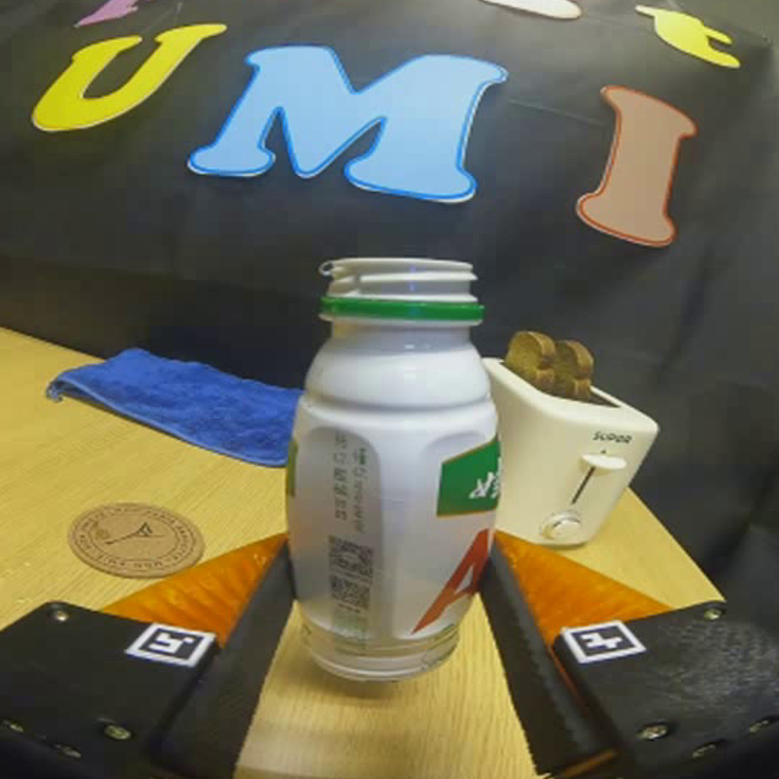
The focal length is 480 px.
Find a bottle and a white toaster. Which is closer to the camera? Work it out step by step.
Bottle: at (397, 459), depth ≈ 10.2 cm
White toaster: at (576, 445), depth ≈ 31.5 cm
Comparison: 10.2 < 31.5
Closer to the camera: bottle
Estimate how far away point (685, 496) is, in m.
0.584
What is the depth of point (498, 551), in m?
0.129
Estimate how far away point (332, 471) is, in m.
0.108
